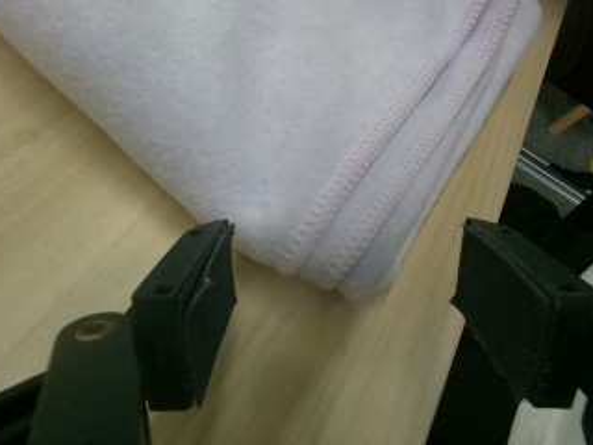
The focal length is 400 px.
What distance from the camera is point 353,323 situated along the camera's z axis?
0.128 m

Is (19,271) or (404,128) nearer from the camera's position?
(19,271)

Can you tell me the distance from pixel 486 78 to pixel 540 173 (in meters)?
1.168

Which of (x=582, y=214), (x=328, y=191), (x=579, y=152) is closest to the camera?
(x=328, y=191)

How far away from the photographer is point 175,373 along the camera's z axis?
6.6 cm

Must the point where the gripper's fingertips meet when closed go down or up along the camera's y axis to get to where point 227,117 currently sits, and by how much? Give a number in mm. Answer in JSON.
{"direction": "up", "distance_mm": 41}

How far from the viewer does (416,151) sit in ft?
0.464

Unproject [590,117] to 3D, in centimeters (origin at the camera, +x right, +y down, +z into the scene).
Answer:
(103.1, -36.7, 137.0)

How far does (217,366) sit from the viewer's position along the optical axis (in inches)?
4.43

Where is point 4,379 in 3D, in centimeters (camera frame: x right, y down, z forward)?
(-7.1, 3.8, 9.9)

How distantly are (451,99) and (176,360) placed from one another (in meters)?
0.142

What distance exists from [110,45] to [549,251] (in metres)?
0.254

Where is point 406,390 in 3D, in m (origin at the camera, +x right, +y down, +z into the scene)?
(0.034, 0.052, 0.123)

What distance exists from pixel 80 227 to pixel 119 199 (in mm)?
14

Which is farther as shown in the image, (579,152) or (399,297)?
(579,152)

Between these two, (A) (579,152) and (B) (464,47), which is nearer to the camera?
(B) (464,47)

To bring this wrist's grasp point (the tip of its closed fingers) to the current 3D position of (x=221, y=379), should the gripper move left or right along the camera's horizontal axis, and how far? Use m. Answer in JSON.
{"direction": "left", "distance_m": 0.033}

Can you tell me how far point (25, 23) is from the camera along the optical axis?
119mm

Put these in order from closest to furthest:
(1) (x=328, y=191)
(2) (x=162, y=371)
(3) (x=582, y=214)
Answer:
1. (2) (x=162, y=371)
2. (1) (x=328, y=191)
3. (3) (x=582, y=214)

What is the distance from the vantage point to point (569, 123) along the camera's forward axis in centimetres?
126.3

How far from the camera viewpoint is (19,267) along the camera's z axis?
0.110 metres

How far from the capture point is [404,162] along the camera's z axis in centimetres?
13.8

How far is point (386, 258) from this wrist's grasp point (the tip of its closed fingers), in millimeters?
22

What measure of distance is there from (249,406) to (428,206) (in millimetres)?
95

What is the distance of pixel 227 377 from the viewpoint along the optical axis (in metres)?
0.112

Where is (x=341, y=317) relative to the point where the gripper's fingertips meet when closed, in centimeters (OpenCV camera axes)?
(0.2, 2.3, 1.5)

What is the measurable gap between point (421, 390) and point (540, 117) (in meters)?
1.468
